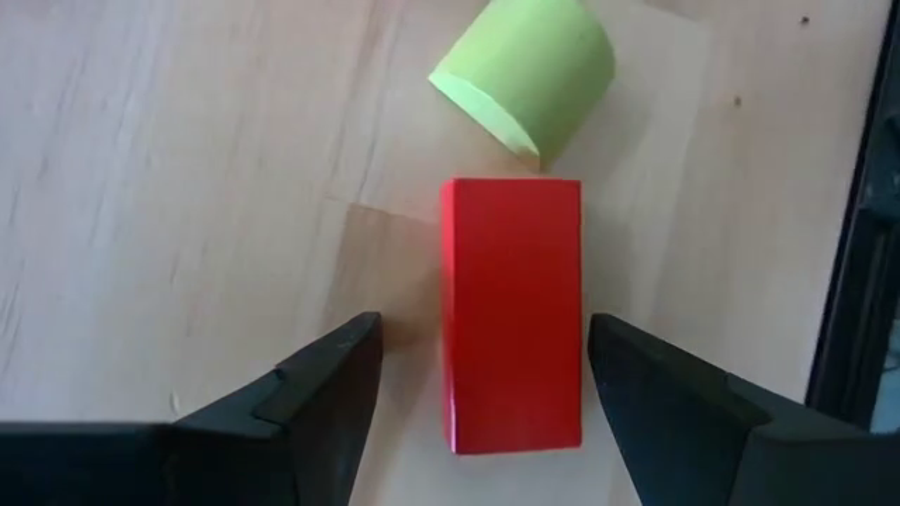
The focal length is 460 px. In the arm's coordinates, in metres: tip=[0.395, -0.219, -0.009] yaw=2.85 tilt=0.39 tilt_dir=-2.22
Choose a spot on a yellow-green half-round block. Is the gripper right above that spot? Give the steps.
Yellow-green half-round block: at (526, 70)
Where the gripper would land: (495, 336)
Error right in the picture ≈ 0.003 m
Error up in the picture ≈ 0.058 m
Picture right, in the arm's axes = (cos(yaw), sin(yaw)) = (cos(2.85), sin(2.85)) = (-0.958, 0.287)
Picture up, in the arm's axes = (-sin(yaw), cos(yaw)) = (-0.287, -0.958)
Move = error right × picture right + error up × picture up = 0.003 × (-0.958, 0.287) + 0.058 × (-0.287, -0.958) = (-0.020, -0.055) m
Target = tip + move = (0.395, -0.219) + (-0.020, -0.055) = (0.375, -0.274) m
Length of the move = √((-0.020)² + (-0.055)²) = 0.059 m
Lined up (within 0.02 m)? 0.059 ≥ 0.02, so no
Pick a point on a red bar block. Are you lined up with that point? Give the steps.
Red bar block: at (511, 218)
Where the gripper would land: (495, 336)
Error right in the picture ≈ -0.002 m
Error up in the picture ≈ 0.027 m
Picture right, in the arm's axes = (cos(yaw), sin(yaw)) = (cos(2.85), sin(2.85)) = (-0.958, 0.287)
Picture up, in the arm's axes = (-sin(yaw), cos(yaw)) = (-0.287, -0.958)
Move = error right × picture right + error up × picture up = -0.002 × (-0.958, 0.287) + 0.027 × (-0.287, -0.958) = (-0.006, -0.026) m
Target = tip + move = (0.395, -0.219) + (-0.006, -0.026) = (0.389, -0.245) m
Length of the move = √((-0.006)² + (-0.026)²) = 0.027 m
Lined up (within 0.02 m)? 0.027 ≥ 0.02, so no
